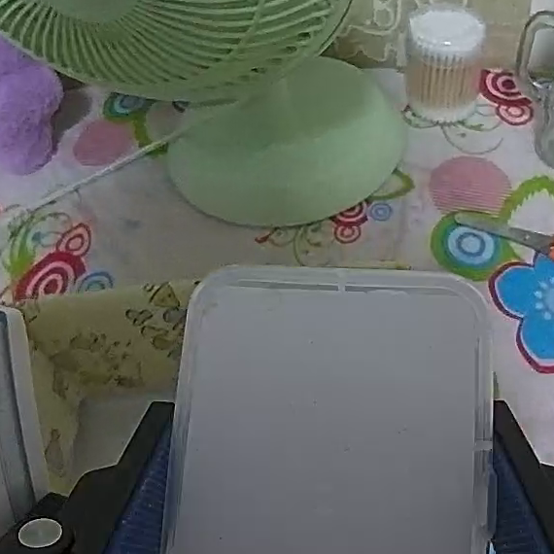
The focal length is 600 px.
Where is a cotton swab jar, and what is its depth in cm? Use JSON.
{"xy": [442, 51], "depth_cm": 38.7}
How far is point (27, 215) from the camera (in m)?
0.418
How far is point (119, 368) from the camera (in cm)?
28.1
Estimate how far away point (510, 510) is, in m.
0.087
